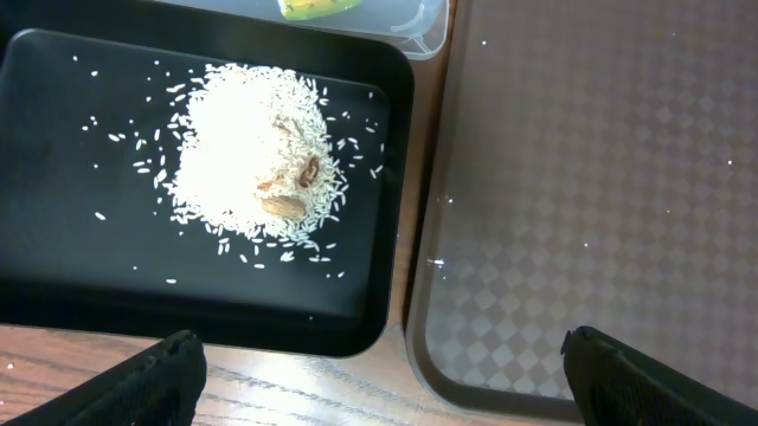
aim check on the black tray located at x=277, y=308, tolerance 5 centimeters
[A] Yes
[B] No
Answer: B
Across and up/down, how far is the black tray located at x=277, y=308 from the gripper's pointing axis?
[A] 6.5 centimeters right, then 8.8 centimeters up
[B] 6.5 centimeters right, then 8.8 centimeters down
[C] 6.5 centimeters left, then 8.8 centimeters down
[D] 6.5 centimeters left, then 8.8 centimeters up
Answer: C
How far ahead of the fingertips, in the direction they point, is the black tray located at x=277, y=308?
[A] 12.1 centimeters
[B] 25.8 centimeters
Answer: A
